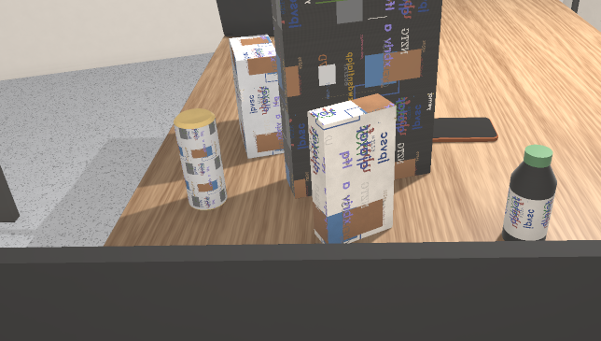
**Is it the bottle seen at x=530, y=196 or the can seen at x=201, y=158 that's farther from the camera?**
The can

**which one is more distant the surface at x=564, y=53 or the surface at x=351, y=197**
The surface at x=564, y=53

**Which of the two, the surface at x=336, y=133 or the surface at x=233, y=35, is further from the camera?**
The surface at x=233, y=35

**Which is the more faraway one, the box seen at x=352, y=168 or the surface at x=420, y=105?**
The surface at x=420, y=105

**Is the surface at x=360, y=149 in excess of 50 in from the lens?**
Nope

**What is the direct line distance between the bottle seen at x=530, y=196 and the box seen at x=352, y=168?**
8.1 in

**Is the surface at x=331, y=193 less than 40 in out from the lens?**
Yep

